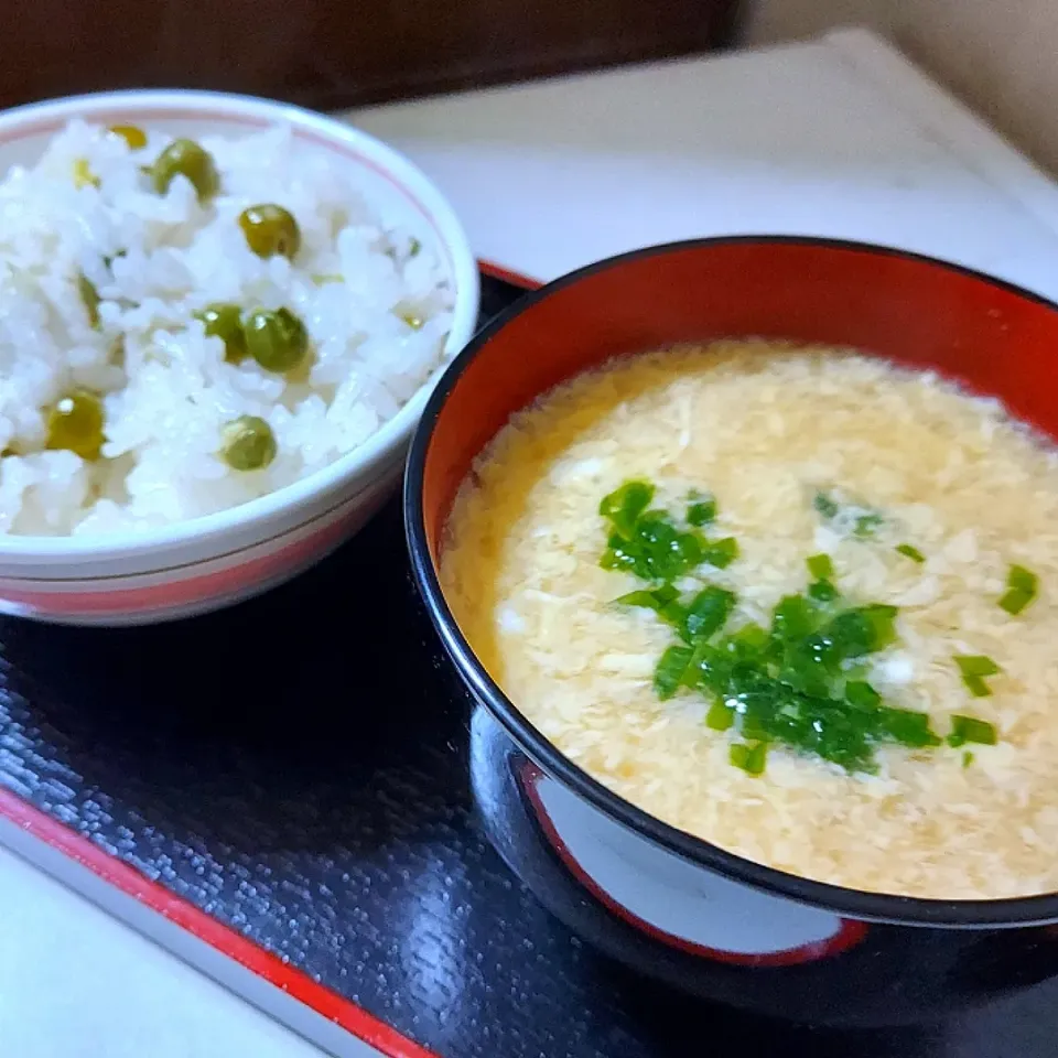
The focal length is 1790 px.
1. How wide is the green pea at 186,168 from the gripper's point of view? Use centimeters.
0.9 centimeters
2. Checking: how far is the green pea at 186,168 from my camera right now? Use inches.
10.6 inches
